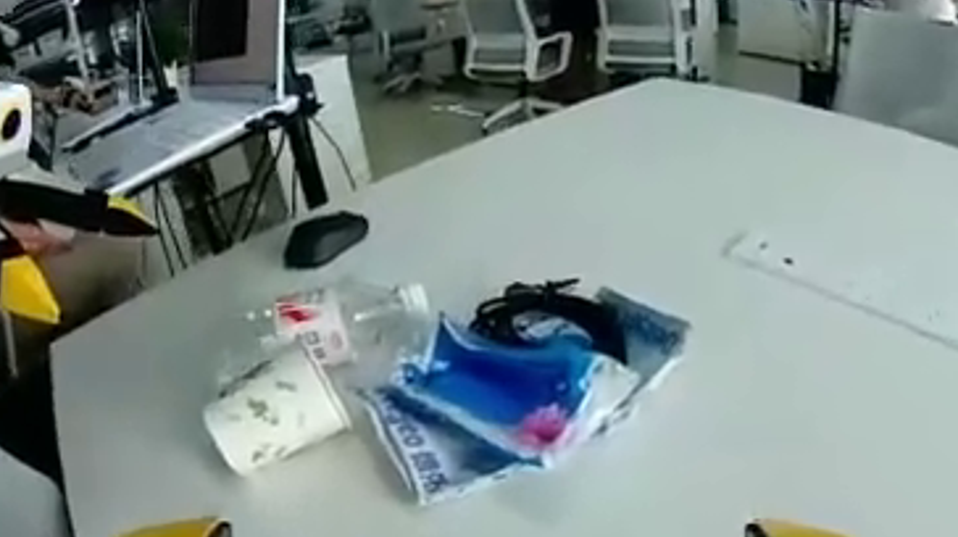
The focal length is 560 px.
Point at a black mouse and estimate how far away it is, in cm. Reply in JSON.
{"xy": [325, 238], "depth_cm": 55.9}
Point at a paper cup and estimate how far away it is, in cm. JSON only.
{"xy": [277, 409], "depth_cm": 31.0}
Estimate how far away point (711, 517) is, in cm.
26.1
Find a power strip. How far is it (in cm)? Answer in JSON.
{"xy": [856, 285], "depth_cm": 40.5}
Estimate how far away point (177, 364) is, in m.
0.440
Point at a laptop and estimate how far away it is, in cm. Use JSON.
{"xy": [238, 9], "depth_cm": 60.8}
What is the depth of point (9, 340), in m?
0.987
